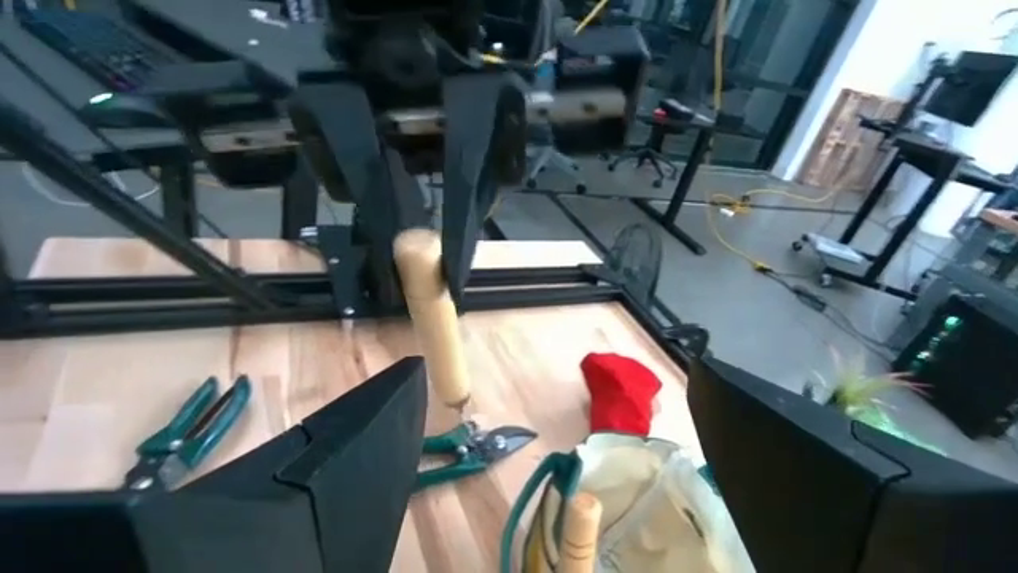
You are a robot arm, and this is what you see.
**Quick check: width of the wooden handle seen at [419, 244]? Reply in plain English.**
In reality, the wooden handle seen at [419, 244] is 16 mm wide.

